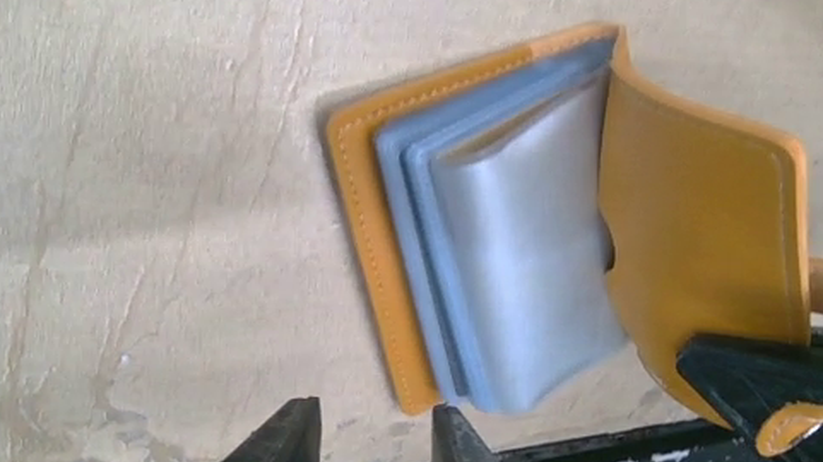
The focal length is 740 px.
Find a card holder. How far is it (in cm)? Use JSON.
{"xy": [526, 165], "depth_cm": 19.5}
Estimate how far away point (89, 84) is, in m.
0.160
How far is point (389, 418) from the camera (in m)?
0.240
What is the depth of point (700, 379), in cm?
20.0
